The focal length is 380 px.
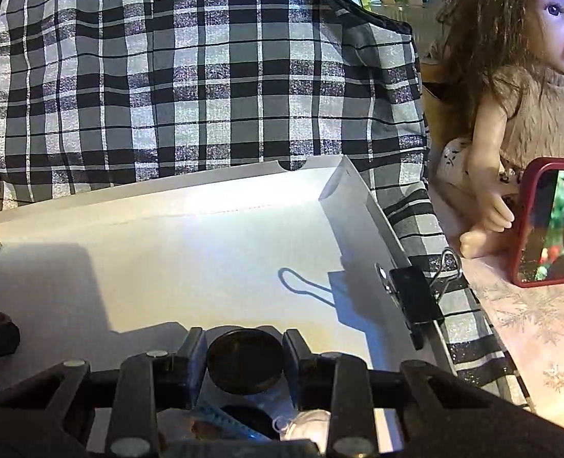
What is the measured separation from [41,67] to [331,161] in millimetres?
249

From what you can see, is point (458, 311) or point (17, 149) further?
point (17, 149)

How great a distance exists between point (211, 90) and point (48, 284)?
0.593ft

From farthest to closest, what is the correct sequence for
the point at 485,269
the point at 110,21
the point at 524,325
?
the point at 110,21
the point at 485,269
the point at 524,325

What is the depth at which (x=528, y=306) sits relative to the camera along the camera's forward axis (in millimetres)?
188

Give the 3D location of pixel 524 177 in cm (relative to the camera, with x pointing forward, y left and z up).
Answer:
(18.1, -13.5, 2.9)

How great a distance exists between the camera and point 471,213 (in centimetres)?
23.2

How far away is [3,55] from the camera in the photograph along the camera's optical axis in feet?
0.82

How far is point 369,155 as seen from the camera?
28.5 cm

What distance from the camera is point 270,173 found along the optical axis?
10.37 inches

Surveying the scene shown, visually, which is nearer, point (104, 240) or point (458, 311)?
point (458, 311)

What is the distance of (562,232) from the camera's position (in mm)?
186

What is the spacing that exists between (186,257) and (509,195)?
202 millimetres

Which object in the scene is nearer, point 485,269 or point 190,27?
point 485,269

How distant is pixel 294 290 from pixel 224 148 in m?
0.13

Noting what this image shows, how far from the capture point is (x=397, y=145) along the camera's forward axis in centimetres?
27.9

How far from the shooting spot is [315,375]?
3.82 inches

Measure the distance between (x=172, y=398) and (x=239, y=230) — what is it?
6.59 inches

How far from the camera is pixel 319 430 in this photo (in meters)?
0.14

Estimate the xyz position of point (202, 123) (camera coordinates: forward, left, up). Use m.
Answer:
(0.274, 0.058, 0.079)

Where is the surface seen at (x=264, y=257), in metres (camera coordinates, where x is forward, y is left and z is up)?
(0.231, 0.010, -0.017)

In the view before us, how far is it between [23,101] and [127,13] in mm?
120

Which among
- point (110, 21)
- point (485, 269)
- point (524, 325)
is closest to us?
point (524, 325)
